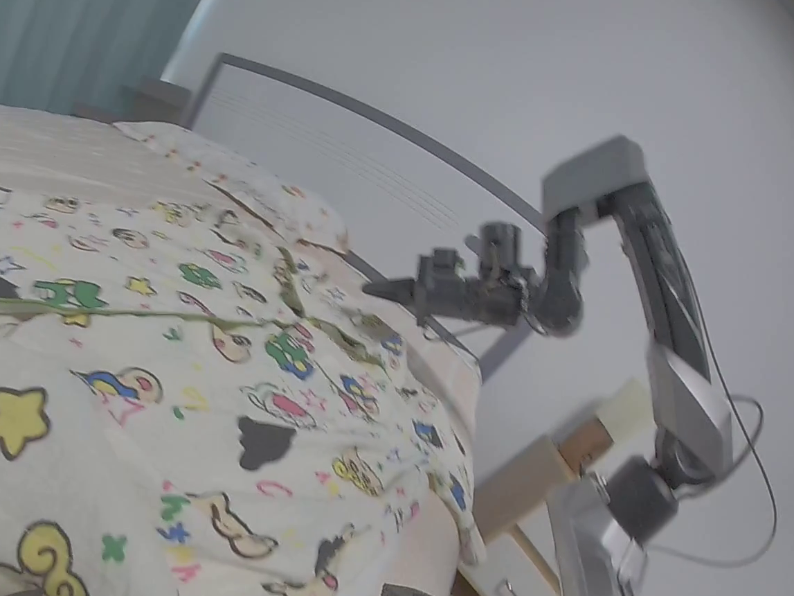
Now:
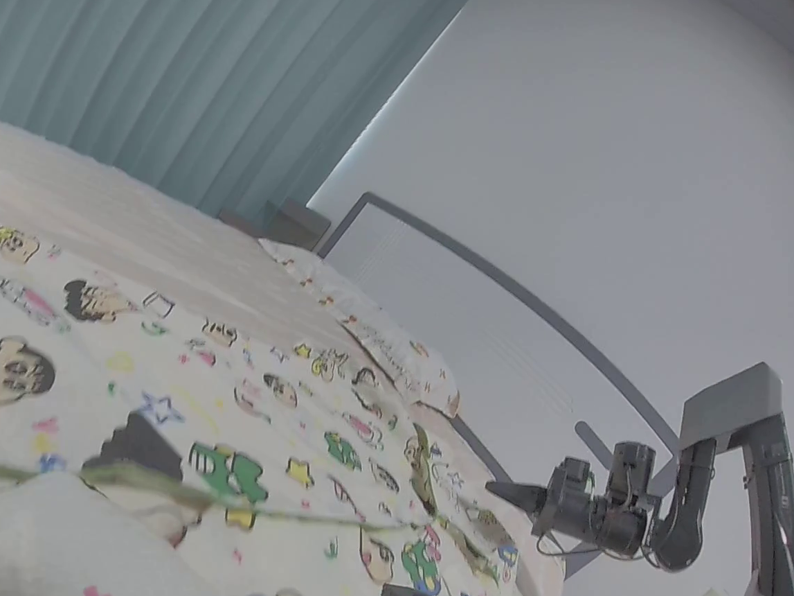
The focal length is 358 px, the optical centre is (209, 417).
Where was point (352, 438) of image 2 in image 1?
[211, 267]
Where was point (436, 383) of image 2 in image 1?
[318, 222]
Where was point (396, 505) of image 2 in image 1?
[259, 310]
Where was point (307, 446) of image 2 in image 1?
[157, 274]
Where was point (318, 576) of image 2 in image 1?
[163, 354]
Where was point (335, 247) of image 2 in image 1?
[200, 114]
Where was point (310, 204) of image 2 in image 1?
[165, 78]
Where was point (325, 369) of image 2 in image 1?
[179, 216]
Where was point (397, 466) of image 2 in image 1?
[264, 284]
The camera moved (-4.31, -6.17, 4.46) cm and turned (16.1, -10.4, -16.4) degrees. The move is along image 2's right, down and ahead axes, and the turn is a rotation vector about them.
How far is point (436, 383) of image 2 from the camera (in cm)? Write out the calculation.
Match in image 1: (318, 222)
Lens distortion: too large to triangulate
Depth by eye ≈ 81.2 cm
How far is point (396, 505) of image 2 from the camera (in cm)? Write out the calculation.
Match in image 1: (259, 310)
Lens distortion: too large to triangulate
Depth by eye ≈ 29.0 cm
